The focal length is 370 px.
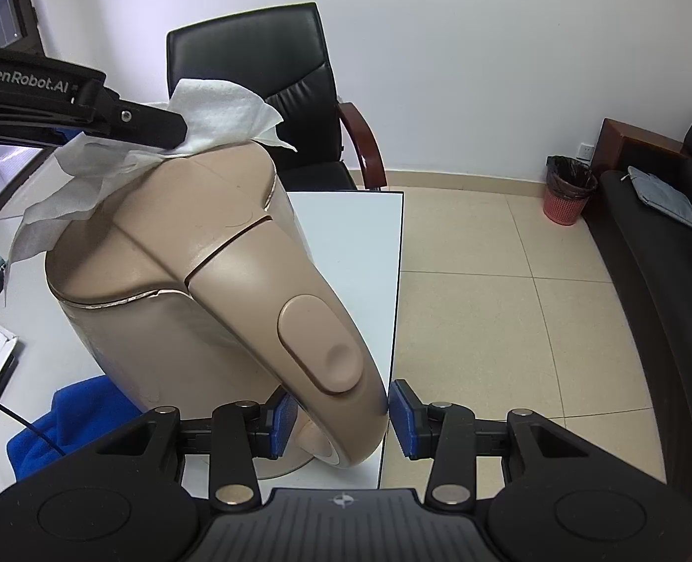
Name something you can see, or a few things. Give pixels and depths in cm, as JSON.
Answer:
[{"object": "white table", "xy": [351, 239], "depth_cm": 46.2}, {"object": "blue cloth", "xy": [69, 422], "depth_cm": 27.8}, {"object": "tan electric kettle", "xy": [188, 279], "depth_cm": 10.5}]

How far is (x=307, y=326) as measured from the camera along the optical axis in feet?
0.362

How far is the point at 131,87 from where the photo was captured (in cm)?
144.6

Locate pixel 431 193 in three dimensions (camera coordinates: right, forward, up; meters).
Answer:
(0.423, 1.765, 0.436)

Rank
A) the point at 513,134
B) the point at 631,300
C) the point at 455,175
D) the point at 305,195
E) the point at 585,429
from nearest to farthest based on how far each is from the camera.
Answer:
the point at 305,195, the point at 585,429, the point at 631,300, the point at 513,134, the point at 455,175

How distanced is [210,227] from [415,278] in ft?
4.333

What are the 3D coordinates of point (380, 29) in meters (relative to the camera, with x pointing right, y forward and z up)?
(0.143, 1.245, 1.023)

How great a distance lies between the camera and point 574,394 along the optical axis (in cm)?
102.0

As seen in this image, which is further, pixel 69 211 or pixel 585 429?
pixel 585 429

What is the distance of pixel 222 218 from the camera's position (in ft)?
0.381

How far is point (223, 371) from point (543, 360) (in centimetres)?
124.5

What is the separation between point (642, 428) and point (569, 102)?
1385mm

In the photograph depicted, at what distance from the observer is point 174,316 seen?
0.120m

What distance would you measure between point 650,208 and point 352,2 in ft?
4.678

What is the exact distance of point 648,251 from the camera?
989 millimetres

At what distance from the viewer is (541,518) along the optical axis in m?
0.043

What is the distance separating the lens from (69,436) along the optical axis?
277 mm

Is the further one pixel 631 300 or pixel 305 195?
pixel 631 300
